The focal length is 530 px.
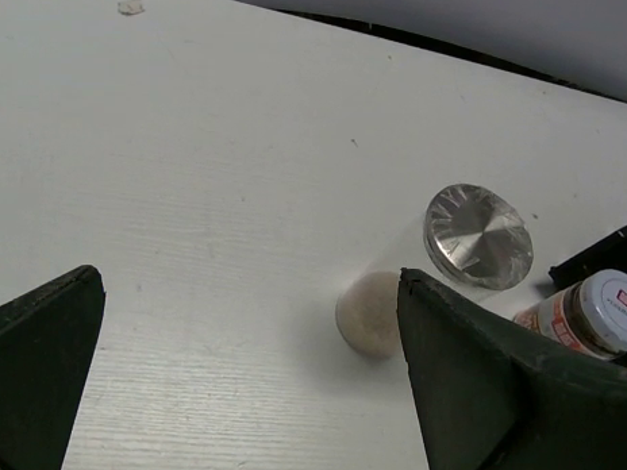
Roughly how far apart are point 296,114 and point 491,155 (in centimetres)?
22.2

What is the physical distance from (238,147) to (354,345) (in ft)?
0.66

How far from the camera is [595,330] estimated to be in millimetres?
405

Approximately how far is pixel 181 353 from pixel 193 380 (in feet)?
0.07

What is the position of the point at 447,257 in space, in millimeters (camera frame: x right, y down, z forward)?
(74, 12, 302)

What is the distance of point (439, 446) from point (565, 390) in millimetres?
54

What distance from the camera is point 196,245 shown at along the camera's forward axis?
0.42m

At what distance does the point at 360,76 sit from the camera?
0.58m

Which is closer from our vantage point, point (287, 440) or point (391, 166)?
point (287, 440)

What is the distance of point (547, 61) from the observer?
714 millimetres

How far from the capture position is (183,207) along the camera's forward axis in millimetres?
432

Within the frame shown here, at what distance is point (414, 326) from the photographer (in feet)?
0.44

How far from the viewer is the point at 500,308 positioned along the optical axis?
1.620 ft

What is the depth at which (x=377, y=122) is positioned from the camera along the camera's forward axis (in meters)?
0.56

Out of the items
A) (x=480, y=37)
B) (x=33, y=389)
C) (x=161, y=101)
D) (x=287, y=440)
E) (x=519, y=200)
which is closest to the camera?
(x=33, y=389)

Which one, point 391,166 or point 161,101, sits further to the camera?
point 391,166

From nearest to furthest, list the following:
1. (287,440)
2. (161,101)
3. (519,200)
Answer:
(287,440), (161,101), (519,200)

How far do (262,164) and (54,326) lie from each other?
0.38m

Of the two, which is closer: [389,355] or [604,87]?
[389,355]

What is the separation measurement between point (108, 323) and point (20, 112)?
20.1 centimetres

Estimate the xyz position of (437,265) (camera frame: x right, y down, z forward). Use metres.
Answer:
(0.070, 0.017, 0.313)

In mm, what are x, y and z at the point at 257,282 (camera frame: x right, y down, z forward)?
(-45, 38, 423)

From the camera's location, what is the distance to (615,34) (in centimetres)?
67.5
